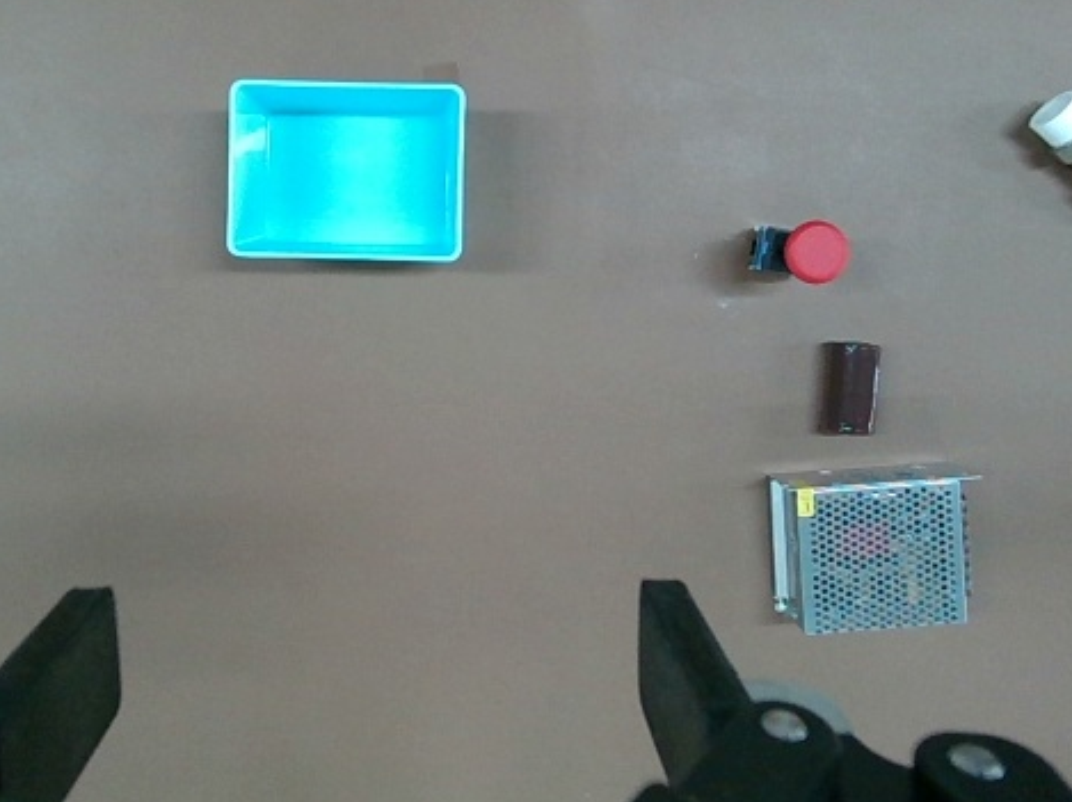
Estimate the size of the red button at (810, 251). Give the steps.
Actual span ≈ 3.9 cm
Endpoints: (785, 251), (849, 251)
Span in the image = 849 - 785 = 64 px
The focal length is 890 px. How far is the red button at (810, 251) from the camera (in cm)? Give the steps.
Depth = focal length × actual span / span in the image = 890 × 3.9 / 64 = 54.2 cm
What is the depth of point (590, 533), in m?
0.612
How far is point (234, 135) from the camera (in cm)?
53.7
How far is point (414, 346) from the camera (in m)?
0.609
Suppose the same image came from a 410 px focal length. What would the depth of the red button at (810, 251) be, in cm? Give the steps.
Depth = focal length × actual span / span in the image = 410 × 3.9 / 64 = 25.0 cm
